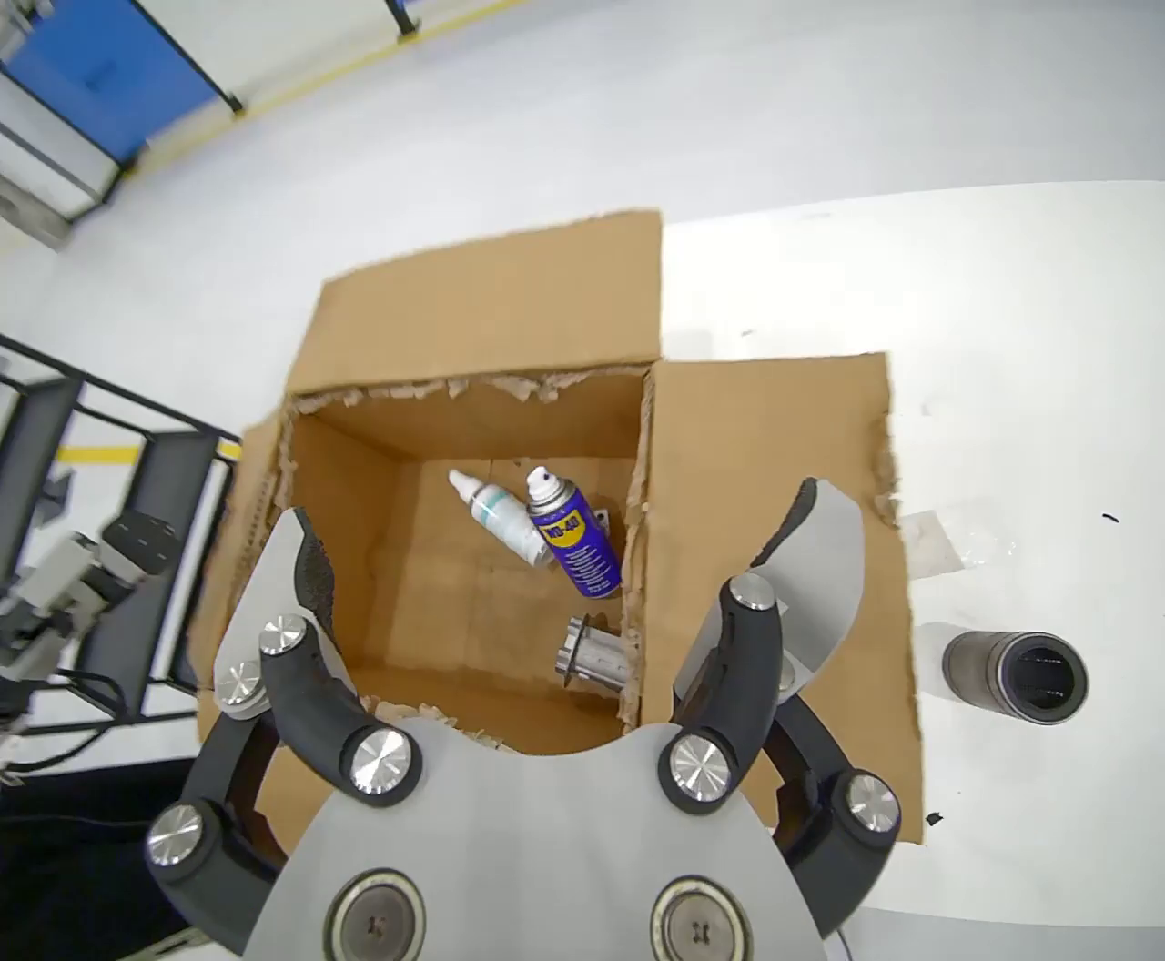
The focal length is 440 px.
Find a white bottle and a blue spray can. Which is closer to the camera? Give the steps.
White bottle: pixel (498, 516), depth ≈ 39.7 cm
Blue spray can: pixel (574, 543), depth ≈ 32.4 cm
Depths: 32.4 < 39.7
Closer to the camera: blue spray can
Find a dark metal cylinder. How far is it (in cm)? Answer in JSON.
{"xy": [1017, 678], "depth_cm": 23.4}
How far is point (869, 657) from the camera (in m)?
0.192
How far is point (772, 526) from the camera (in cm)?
22.1
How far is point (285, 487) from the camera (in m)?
0.344
